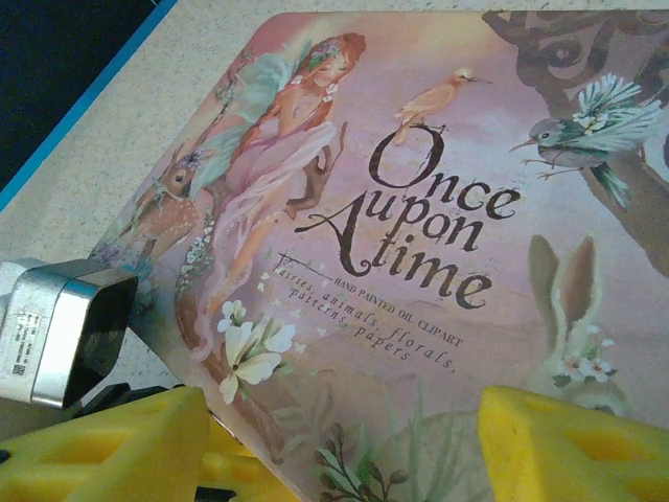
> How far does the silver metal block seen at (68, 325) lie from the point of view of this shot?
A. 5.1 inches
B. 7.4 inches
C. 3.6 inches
A
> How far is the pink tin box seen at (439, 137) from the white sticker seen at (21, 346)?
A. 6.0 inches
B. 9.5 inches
A
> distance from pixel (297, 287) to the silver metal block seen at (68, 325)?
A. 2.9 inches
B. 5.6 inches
A
